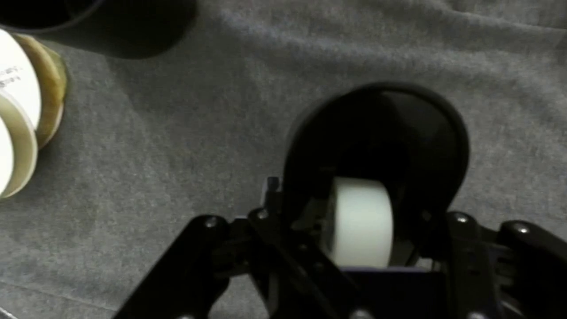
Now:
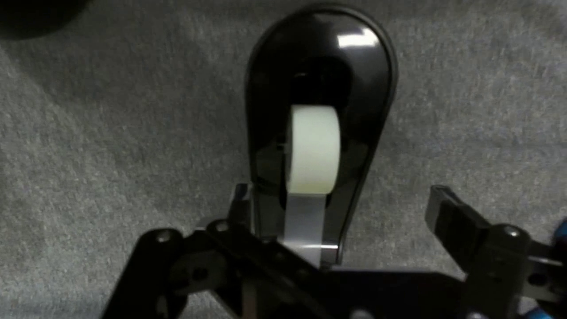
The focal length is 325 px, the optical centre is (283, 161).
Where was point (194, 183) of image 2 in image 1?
[229, 194]
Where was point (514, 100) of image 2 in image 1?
[511, 170]
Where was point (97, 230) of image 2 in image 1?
[140, 221]
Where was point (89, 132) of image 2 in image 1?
[154, 138]
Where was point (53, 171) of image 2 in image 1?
[117, 164]
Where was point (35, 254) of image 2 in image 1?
[83, 233]
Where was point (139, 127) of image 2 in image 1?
[195, 140]
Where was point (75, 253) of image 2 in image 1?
[117, 238]
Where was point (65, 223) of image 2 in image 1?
[116, 209]
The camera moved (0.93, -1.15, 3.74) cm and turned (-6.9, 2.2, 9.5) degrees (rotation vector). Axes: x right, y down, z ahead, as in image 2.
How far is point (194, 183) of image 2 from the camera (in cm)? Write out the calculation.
In image 1: (229, 194)
Lens distortion: small
Without the rotation = (229, 194) rotated by (6.9, -2.2, -9.5) degrees = (220, 164)
Disparity in x = 220 - 194 = 26 px
Pixels from centre = 220 - 283 = -63 px
Depth = (focal length * move right - pixels from centre * move ahead) / disparity = (325 * 0.93 - (-63) * 3.74) / 26 = (302.25 - (-235.62)) / 26 = 537.87 / 26 = 20.7 cm
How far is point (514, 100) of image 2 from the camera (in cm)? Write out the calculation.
In image 1: (511, 170)
Lens distortion: small
Without the rotation = (511, 170) rotated by (6.9, -2.2, -9.5) degrees = (490, 95)
Disparity in x = 490 - 514 = -24 px
Pixels from centre = 490 - 283 = 207 px
Depth = (focal length * move right - pixels from centre * move ahead) / disparity = (325 * 0.93 - 207 * 3.74) / (-24) = (302.25 - 774.18) / (-24) = -471.93 / (-24) = 19.7 cm
